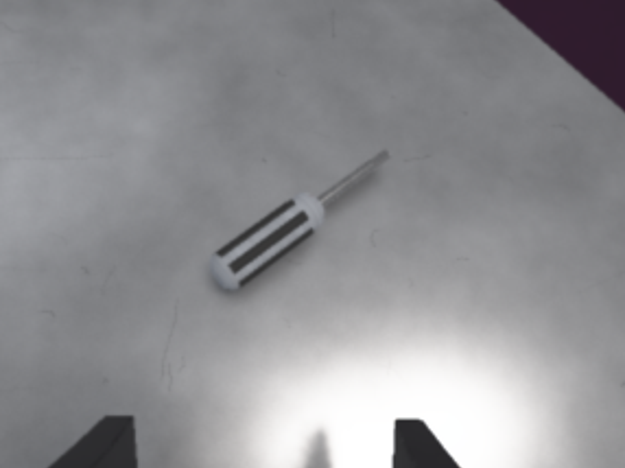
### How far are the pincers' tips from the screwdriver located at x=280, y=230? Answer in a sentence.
The screwdriver located at x=280, y=230 lies roughly 0.099 m from the fingertips.

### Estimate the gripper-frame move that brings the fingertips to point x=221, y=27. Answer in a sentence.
For the jaws to reach point x=221, y=27, they need to travel 0.032 m left, 0.155 m up and 0.160 m forward.

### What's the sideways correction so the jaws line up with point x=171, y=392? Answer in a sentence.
Measured left/right from the fingertips, point x=171, y=392 sits 0.042 m left.

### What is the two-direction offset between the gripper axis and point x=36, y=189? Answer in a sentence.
The lateral and vertical move bringing the gripper in line with point x=36, y=189 is 0.111 m left and 0.071 m up.

